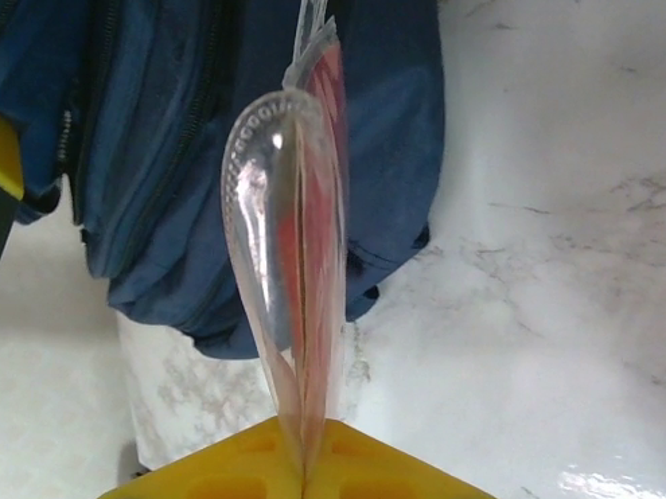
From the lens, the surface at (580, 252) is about 0.189 metres away.
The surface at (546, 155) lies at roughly 0.194 metres from the camera.
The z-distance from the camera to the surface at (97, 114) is 0.222 metres.
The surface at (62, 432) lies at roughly 0.768 metres from the camera.
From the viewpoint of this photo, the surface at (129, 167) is 0.219 metres away.
